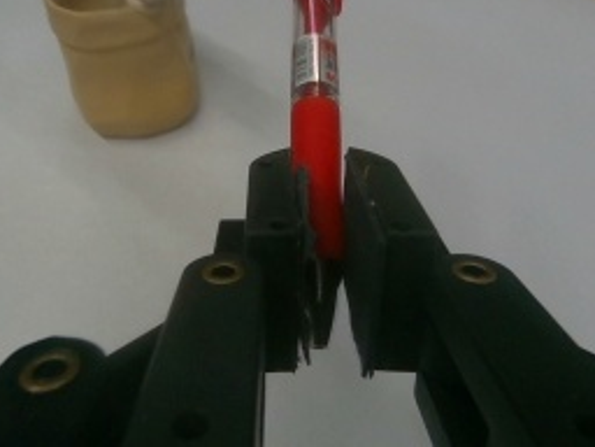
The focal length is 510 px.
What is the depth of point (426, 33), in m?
0.35
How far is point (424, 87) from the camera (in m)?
0.31
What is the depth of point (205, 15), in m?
0.36
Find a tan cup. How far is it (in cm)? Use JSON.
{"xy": [126, 47], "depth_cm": 24.0}
